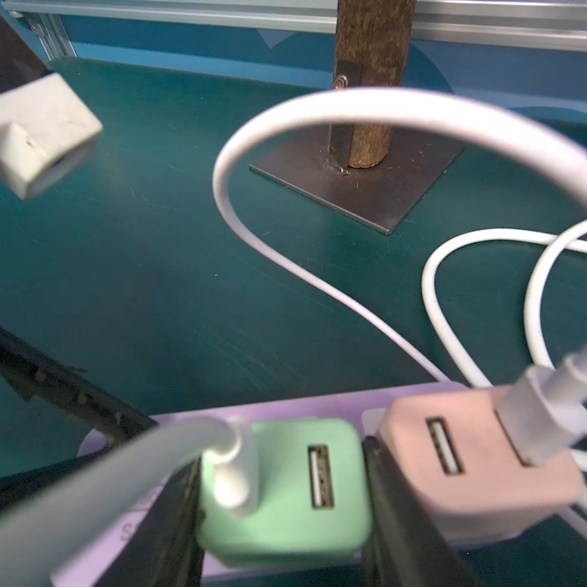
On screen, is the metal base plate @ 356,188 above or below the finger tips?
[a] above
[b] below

a

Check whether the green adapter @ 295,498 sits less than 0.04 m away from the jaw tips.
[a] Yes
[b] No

a

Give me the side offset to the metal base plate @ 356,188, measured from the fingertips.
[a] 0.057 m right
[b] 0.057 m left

a

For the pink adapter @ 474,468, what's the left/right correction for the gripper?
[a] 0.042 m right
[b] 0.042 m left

a

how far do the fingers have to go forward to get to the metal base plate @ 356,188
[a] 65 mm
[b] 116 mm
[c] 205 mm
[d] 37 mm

c

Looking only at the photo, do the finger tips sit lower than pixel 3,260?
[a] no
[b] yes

b

